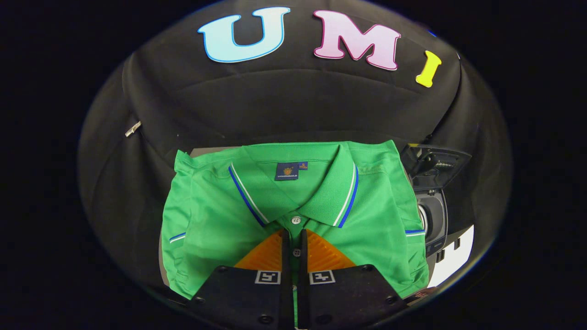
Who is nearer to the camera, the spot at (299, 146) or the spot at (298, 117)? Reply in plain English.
Going with the spot at (299, 146).
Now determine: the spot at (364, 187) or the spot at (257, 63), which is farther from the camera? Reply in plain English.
The spot at (257, 63) sits farther back.
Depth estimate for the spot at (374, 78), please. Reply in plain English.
46.3 centimeters or so.
